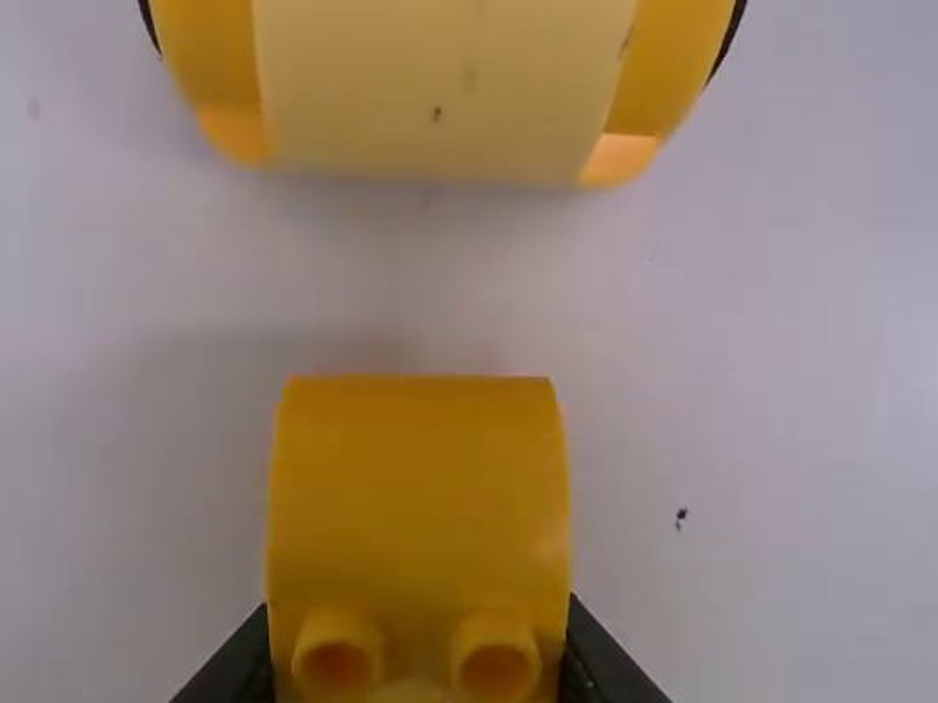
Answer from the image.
1. In the camera on the hand, the small yellow block at (416,499) is how much up or down from the gripper center line (cm)? Roughly is fine. Just the number. Use signs: + is up.
3
